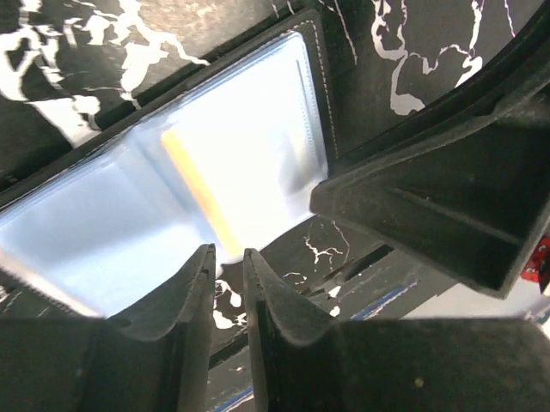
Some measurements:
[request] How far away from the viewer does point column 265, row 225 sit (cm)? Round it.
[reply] 20 cm
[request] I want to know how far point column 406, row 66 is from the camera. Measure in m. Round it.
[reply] 0.19 m
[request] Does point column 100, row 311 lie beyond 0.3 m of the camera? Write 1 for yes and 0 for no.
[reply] 0
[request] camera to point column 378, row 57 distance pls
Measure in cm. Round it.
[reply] 18 cm
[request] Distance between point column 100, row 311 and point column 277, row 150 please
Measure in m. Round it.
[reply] 0.11 m
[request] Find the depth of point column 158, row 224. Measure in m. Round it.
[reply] 0.16 m
